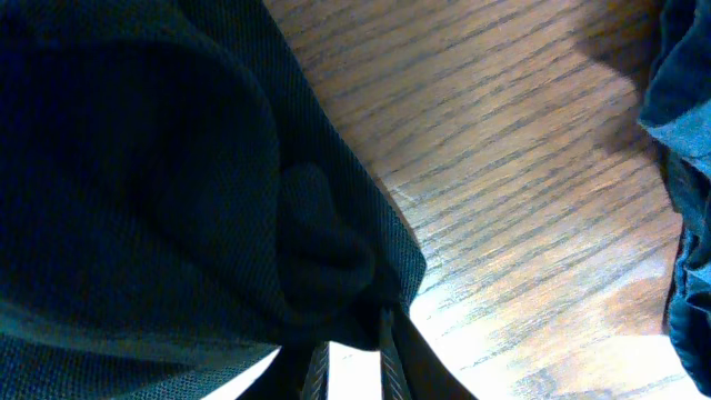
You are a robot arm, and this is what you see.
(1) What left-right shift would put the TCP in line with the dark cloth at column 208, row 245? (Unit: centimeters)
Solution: 3.0 centimeters to the left.
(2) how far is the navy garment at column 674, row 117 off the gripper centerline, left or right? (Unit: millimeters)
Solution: 63 millimeters to the right.
